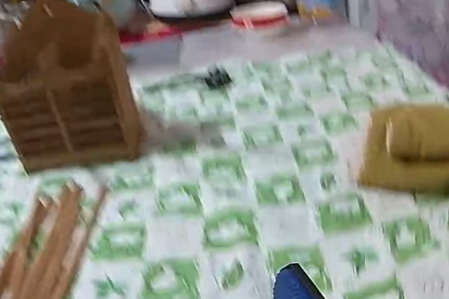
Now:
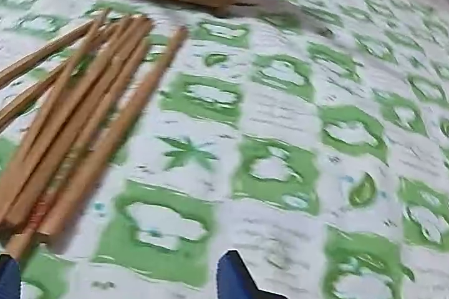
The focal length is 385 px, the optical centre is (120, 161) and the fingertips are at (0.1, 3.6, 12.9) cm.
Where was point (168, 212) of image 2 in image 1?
out of view
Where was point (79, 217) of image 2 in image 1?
out of view
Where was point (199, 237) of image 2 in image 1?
out of view
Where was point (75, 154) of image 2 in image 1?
out of view
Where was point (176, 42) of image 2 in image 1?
[99, 200]
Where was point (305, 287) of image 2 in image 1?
out of view
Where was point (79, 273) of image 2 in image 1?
out of view
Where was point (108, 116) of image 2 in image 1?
[58, 275]
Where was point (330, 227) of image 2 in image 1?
out of view
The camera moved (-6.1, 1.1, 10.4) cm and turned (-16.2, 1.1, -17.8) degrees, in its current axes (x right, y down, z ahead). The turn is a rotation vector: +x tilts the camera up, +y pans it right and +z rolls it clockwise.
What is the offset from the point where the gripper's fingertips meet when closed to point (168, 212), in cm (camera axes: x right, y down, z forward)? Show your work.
In image 1: out of view, so can't triangulate
Depth ≈ 15.8 cm
Right of the camera = (x - centre x) · depth / focal length = (168 - 120) · 15.8 / 385 = 2.0 cm
Down from the camera = (y - centre y) · depth / focal length = (212 - 161) · 15.8 / 385 = 2.1 cm
From the fingertips = (right, down, depth) - fingertips = (2.0, 2.1, 15.8) - (0.1, 3.6, 12.9) = (1.9, -1.5, 2.9) cm
Would closing now pinch that exact spot? no
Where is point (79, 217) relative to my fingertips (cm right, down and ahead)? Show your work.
In image 1: out of view, so can't triangulate
Depth ≈ 15.7 cm
Right of the camera = (x - centre x) · depth / focal length = (79 - 120) · 15.7 / 385 = -1.7 cm
Down from the camera = (y - centre y) · depth / focal length = (217 - 161) · 15.7 / 385 = 2.3 cm
From the fingertips = (right, down, depth) - fingertips = (-1.7, 2.3, 15.7) - (0.1, 3.6, 12.9) = (-1.8, -1.3, 2.8) cm
Would closing now pinch that exact spot? no
